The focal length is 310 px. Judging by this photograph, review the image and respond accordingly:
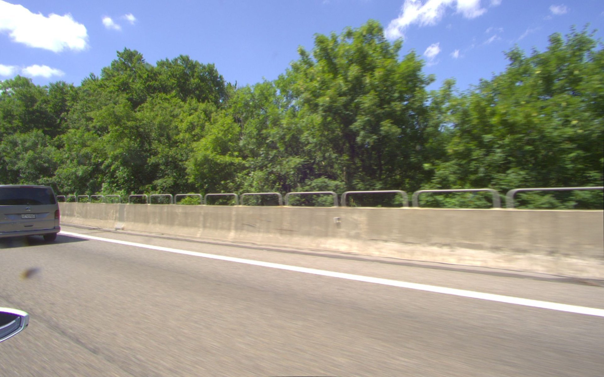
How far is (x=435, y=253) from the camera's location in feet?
22.4

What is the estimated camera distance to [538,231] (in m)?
5.97

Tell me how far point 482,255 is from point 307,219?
4348 mm

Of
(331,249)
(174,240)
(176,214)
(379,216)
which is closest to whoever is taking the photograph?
(379,216)

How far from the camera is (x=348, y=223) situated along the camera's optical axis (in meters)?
8.11

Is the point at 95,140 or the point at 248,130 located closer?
the point at 248,130

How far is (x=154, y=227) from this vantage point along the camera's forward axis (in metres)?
12.9

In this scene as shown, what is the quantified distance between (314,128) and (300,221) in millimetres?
8981

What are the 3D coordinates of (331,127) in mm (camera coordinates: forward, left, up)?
(14861, -1418, 3096)

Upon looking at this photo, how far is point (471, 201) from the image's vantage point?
1022cm

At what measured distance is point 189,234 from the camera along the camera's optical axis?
11465 millimetres

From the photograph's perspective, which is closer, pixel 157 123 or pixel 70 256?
pixel 70 256

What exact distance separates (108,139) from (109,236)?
17997 mm

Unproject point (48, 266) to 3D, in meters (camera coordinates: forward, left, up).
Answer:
(6.80, 5.59, -1.52)

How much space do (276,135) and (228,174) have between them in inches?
200

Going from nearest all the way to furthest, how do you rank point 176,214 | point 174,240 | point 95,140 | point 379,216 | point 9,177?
point 379,216, point 174,240, point 176,214, point 95,140, point 9,177

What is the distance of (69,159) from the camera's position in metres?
32.1

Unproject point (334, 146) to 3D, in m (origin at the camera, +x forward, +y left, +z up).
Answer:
(16.30, -1.67, 2.41)

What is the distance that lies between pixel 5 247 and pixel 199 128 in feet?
60.0

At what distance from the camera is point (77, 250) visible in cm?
889

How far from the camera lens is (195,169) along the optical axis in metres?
19.5

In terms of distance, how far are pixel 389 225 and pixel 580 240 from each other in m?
3.49

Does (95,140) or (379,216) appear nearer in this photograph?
(379,216)
